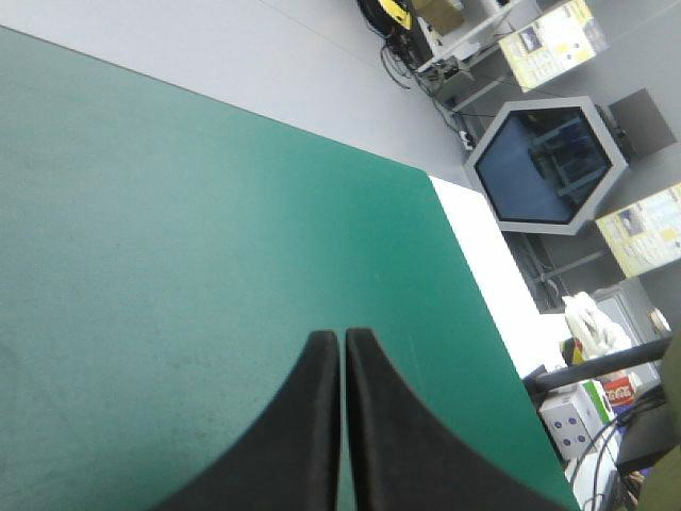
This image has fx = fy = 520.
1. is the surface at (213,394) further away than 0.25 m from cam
Yes.
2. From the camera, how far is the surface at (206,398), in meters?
0.384 m.
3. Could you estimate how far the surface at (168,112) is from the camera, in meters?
0.494 m.
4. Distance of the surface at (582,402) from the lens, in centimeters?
93.9 cm.
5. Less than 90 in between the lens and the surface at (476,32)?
No.
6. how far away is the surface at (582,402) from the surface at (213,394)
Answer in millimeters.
783 mm.
